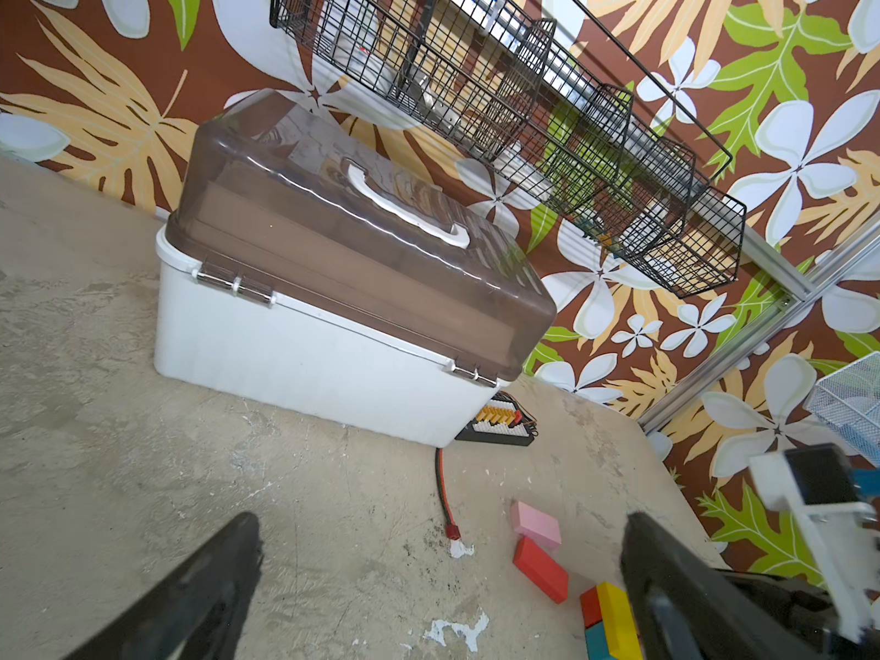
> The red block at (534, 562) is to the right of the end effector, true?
yes
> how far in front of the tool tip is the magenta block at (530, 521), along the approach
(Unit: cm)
22.7cm
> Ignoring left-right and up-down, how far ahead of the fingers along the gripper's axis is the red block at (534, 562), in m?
0.182m
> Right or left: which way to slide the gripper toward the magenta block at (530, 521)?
right
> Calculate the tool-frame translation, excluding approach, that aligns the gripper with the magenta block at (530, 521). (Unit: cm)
10.6cm to the right, 29.4cm down
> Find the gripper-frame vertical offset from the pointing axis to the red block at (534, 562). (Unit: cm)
29.5cm down
